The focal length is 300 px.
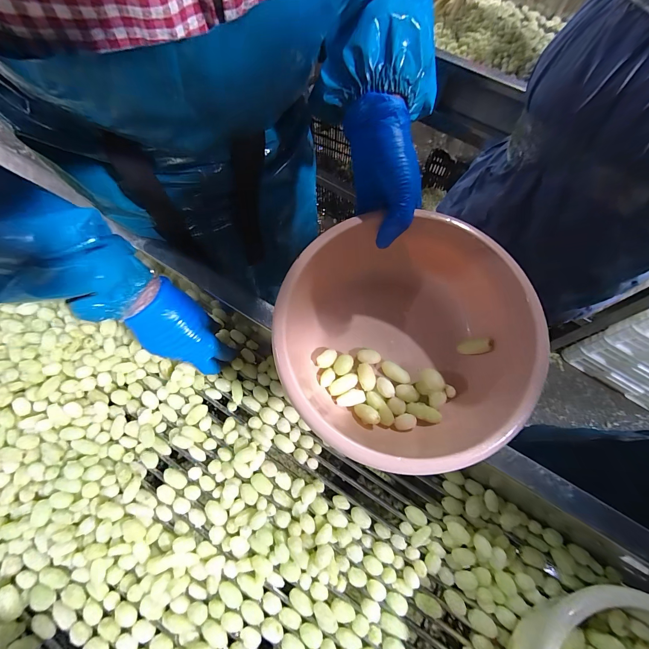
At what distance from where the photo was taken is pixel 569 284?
0.48m

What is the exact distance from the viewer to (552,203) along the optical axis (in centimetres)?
45.0

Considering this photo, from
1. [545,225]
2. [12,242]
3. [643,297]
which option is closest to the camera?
[12,242]

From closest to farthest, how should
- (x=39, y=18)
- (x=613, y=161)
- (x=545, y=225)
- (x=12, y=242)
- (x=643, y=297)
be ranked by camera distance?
1. (x=39, y=18)
2. (x=12, y=242)
3. (x=613, y=161)
4. (x=545, y=225)
5. (x=643, y=297)

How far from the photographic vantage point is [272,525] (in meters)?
0.36

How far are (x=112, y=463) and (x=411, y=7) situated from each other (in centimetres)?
58.1

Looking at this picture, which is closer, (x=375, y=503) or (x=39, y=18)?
(x=39, y=18)

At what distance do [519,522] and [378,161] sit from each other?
1.470ft

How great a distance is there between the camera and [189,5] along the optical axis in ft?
0.50

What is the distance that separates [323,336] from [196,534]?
0.932 ft

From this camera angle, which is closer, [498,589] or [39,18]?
[39,18]

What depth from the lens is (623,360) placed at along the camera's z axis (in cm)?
93.9

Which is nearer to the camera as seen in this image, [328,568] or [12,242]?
[12,242]

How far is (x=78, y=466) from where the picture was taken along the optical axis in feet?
1.18

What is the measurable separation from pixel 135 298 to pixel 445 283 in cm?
34.0

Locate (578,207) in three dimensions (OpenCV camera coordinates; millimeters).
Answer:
(363, -167, 425)

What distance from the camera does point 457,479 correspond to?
0.38m

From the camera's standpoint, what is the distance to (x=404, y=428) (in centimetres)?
30.9

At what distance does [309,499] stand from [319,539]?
0.04m

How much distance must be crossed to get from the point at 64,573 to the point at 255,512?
218 millimetres

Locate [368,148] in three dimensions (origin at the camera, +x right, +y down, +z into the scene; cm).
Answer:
(4.2, -16.8, 28.3)

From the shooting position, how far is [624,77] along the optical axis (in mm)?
349

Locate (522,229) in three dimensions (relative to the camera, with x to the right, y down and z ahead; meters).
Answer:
(0.331, -0.159, 0.497)
